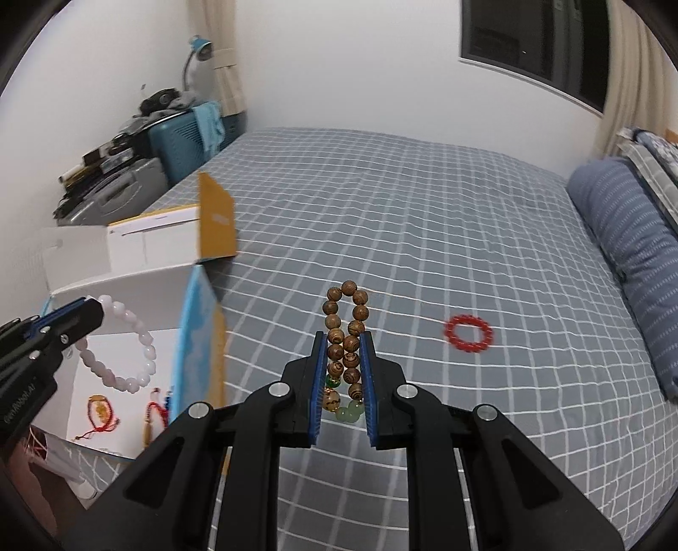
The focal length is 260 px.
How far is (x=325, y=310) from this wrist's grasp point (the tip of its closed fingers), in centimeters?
2.3

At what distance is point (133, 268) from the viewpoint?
1.451 ft

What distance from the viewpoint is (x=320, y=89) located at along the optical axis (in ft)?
2.948

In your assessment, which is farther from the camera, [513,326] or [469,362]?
[513,326]

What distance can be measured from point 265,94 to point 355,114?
447mm

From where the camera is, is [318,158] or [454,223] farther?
[318,158]

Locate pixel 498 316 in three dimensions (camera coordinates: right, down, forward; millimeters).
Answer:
(255, 67, 379)

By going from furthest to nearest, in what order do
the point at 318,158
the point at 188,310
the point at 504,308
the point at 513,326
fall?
the point at 318,158 > the point at 504,308 > the point at 513,326 > the point at 188,310

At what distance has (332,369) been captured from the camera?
110mm

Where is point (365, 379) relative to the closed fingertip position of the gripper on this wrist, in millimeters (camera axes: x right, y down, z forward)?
(6, 0, -42)

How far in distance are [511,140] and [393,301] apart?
3.084 feet

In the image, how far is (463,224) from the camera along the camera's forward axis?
1.928 feet

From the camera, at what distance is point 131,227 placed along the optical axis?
16.86 inches

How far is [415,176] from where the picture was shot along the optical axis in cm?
76.5

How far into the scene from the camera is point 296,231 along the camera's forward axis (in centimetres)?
55.1

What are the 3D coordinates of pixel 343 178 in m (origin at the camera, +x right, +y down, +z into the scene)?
(-0.009, -0.298, 0.757)

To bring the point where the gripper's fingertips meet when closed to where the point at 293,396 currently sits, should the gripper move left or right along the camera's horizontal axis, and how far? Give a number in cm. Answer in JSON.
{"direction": "left", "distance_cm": 1.7}

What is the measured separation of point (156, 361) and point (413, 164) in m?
0.879

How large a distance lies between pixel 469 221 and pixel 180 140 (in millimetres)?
1038

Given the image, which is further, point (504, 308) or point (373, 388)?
point (504, 308)

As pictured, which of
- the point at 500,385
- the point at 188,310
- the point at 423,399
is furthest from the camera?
the point at 500,385

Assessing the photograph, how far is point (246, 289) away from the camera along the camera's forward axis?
1.349 feet

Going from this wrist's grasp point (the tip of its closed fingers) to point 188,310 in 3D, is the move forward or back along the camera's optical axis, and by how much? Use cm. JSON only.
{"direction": "forward", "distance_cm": 10.0}

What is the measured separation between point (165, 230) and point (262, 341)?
1.149 ft

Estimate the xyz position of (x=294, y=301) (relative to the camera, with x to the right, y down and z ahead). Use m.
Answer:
(-0.080, 0.038, 0.397)

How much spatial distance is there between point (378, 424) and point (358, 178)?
77.1 centimetres

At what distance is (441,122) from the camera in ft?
2.856
